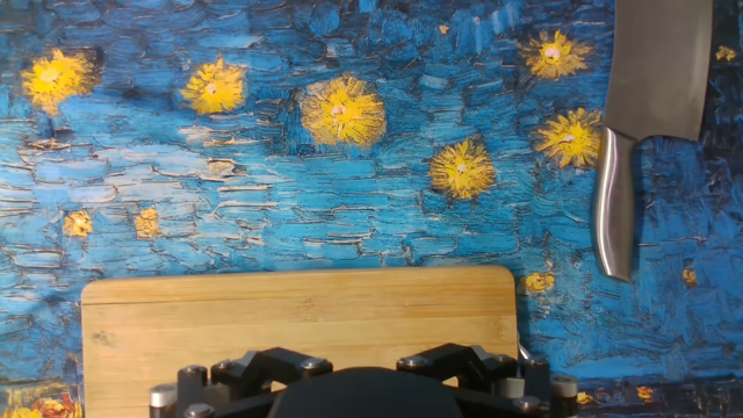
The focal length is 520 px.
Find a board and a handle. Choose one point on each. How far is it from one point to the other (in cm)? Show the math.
Board: pixel (354, 317), depth ~ 40.9 cm
Handle: pixel (612, 196), depth ~ 41.5 cm
Offset in the image plane ~ 22.4 cm
Depth offset = 41.5 - 40.9 = 0.6 cm
Total distance = sqrt(offset in the image plane**2 + depth offset**2) = sqrt(22.4**2 + 0.6**2) = 22.4 cm
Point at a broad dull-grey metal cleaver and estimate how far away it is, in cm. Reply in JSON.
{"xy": [662, 27], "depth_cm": 42.8}
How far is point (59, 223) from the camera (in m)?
0.42
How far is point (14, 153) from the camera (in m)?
0.42
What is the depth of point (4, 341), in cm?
41.9
